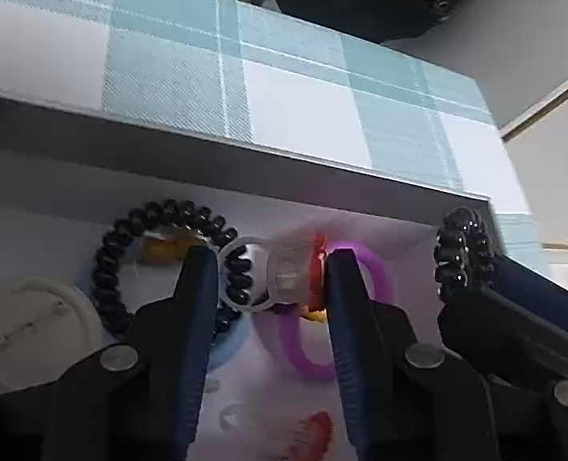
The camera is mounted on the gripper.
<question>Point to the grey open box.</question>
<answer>[189, 153]</answer>
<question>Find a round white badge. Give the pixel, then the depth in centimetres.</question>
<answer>[38, 331], 13.7 cm</answer>
